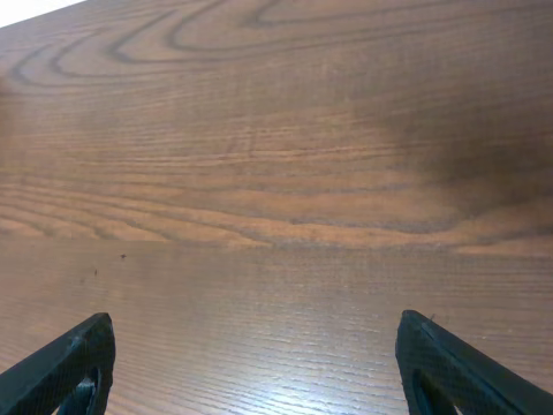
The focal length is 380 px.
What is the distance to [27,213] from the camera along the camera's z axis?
0.45 meters

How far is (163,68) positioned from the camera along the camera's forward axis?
0.43 metres

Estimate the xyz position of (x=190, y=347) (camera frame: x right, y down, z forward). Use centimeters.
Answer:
(-7.6, 12.3, 32.4)

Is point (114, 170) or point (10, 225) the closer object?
point (114, 170)

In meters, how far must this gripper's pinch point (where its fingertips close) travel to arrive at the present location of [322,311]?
0.21

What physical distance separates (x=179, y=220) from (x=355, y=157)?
177 mm

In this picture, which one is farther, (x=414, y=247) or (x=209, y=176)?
(x=209, y=176)

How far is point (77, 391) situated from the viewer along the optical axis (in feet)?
0.26

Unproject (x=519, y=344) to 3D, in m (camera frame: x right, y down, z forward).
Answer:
(0.155, 0.087, 0.248)

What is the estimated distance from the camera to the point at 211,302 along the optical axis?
32.9 cm

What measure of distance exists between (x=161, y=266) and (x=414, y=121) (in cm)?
26.1

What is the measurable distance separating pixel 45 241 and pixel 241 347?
279 mm

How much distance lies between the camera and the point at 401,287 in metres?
0.28

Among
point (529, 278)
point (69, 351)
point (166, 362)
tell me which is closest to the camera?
point (69, 351)

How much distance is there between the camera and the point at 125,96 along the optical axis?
0.44 meters

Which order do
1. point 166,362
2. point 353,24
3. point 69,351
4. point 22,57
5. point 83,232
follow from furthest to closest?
point 22,57 → point 83,232 → point 353,24 → point 166,362 → point 69,351

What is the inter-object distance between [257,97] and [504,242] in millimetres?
245

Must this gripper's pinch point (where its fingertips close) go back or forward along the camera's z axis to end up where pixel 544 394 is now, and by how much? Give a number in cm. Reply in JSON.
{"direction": "back", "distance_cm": 3.5}

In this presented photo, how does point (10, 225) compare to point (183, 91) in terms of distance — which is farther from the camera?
point (10, 225)

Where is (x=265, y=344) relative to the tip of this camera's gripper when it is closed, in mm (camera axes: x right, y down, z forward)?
(-3, 76, 209)

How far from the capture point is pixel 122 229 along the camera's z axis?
0.39m

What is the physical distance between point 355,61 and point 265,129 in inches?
4.02

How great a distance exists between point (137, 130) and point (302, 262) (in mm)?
248

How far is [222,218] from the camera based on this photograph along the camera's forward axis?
348 millimetres

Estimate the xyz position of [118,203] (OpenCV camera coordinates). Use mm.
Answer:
(-174, -4, 399)

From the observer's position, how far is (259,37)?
39.2 cm

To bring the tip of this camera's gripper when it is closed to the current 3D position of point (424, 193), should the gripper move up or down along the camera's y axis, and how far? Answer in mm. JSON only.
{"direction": "up", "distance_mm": 45}
